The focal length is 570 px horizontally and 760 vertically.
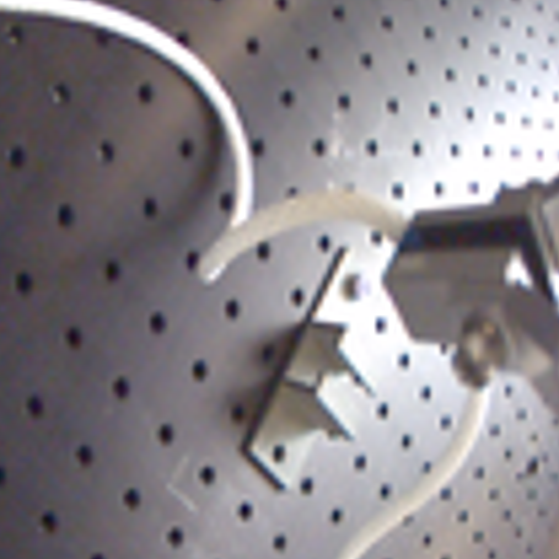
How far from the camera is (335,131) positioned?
0.273 m

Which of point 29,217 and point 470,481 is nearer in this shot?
point 29,217

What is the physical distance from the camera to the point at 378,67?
290 millimetres

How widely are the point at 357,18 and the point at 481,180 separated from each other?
12.1cm

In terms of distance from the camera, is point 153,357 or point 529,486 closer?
point 153,357

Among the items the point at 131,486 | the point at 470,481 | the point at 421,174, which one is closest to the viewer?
the point at 131,486

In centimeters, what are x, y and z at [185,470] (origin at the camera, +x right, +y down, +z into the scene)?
(-4.0, 6.0, 23.1)

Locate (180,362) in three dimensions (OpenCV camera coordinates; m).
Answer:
(-0.041, 0.026, 0.229)

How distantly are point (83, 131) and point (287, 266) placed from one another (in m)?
0.103

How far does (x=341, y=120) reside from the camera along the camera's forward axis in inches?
10.84

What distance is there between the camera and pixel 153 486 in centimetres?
22.2

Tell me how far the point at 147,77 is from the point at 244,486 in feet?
0.456

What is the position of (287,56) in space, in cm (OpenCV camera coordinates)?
(0.4, -7.8, 25.6)

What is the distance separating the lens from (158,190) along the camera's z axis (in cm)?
22.2

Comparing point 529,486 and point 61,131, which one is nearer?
point 61,131

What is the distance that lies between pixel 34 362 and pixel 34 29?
93mm

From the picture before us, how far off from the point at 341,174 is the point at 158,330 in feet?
0.349

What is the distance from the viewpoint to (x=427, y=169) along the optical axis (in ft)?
1.026

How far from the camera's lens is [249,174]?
242mm

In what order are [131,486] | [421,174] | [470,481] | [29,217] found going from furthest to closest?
[470,481] → [421,174] → [131,486] → [29,217]

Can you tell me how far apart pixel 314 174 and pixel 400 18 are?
9.5cm

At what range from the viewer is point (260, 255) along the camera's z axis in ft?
0.868

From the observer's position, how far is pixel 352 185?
0.281 meters
